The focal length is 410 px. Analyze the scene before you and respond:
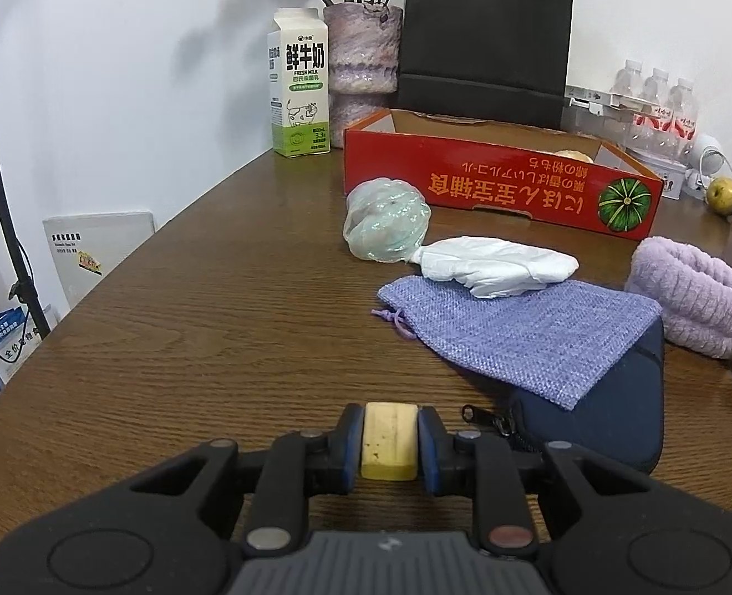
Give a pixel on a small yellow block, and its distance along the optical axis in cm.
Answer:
(389, 441), 12.7 cm

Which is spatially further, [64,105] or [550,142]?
[64,105]

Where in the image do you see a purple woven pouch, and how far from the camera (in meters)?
(516, 330), 0.201 meters

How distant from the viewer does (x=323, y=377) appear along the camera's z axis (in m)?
0.197

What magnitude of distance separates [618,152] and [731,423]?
0.412 metres

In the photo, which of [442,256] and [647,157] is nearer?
[442,256]

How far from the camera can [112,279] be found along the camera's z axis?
0.925 feet

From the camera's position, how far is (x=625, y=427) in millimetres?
133

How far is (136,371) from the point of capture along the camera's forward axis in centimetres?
19.7

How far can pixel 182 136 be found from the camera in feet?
2.469

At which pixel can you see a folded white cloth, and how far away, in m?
(497, 266), 0.231 m

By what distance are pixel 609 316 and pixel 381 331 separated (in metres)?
0.122

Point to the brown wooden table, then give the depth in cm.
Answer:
[200, 335], 22.4 cm

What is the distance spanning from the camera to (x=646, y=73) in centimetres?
55.7

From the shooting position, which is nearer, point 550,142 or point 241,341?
point 241,341

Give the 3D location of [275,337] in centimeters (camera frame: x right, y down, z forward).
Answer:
(-5.0, 2.2, 22.4)

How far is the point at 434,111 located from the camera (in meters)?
0.580

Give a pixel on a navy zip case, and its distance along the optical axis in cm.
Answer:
(610, 407), 14.1 cm

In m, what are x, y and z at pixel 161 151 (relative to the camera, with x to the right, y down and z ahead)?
(-0.441, -0.315, 0.774)

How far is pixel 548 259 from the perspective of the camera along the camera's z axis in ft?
0.760

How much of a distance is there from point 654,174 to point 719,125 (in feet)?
1.740

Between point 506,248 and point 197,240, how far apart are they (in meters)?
0.250
